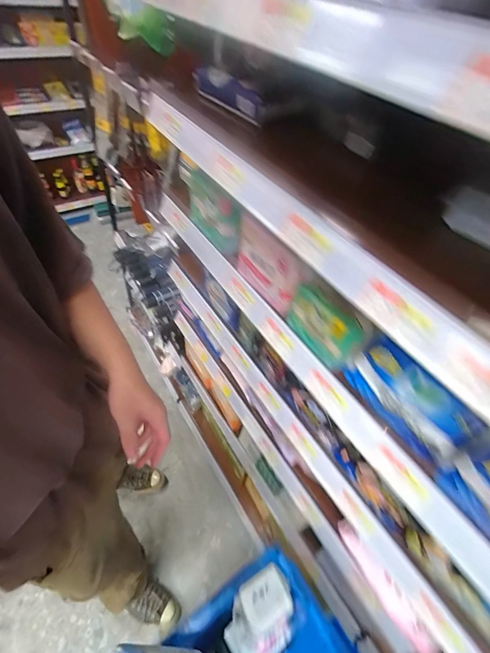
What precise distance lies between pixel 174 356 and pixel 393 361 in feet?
3.503

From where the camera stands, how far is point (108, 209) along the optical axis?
1423mm

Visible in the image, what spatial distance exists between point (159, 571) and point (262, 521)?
447 millimetres

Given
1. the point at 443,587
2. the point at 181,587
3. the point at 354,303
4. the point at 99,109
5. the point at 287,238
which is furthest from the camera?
the point at 181,587

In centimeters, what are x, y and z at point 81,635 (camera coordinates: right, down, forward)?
(-57.0, 107.5, 105.7)

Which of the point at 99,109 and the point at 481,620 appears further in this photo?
the point at 99,109

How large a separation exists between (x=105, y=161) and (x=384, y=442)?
4.140ft

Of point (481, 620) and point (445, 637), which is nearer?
point (481, 620)

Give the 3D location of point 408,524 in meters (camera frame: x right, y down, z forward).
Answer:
(0.219, 0.265, 0.407)

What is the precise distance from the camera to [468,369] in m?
0.223

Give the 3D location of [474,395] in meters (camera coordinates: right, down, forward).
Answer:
(0.171, 0.051, 0.227)

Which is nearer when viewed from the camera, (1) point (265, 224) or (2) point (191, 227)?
(1) point (265, 224)

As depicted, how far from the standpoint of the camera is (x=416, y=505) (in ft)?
1.099

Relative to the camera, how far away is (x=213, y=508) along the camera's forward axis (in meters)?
1.312

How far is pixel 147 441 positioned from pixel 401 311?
407 millimetres

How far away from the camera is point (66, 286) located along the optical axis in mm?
407

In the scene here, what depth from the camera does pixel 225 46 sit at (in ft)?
1.810

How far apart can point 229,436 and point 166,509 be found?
59.0cm

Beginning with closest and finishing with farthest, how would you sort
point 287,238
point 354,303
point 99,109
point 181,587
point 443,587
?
point 354,303
point 287,238
point 443,587
point 99,109
point 181,587

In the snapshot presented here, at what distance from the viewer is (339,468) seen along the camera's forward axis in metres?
0.492

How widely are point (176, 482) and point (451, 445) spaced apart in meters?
1.345

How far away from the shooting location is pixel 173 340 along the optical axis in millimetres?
1287

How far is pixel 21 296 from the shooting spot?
0.312m
